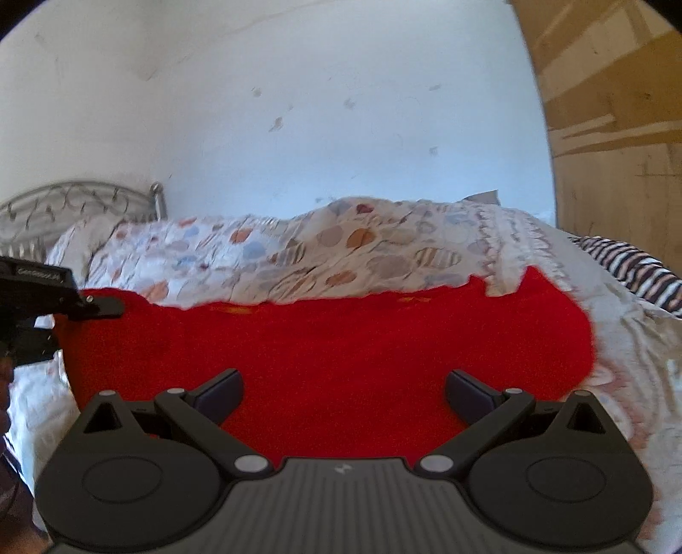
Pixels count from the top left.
Would you say the surface at [304, 194] sits under 0.9m away from the camera?
No.
Would you say the surface at [248, 541] sits under 0.076m away from the camera?
Yes.
Would you say the surface at [115, 210] sits under 3m away from the camera?
Yes.
Would you say the surface at [251, 119] sits under 2.3m away from the camera?
Yes.
Would you say the surface at [517, 168] sits under 0.69m away from the camera?
No.
Would you say the surface at [91, 145] sits under 3m away from the camera?
Yes.
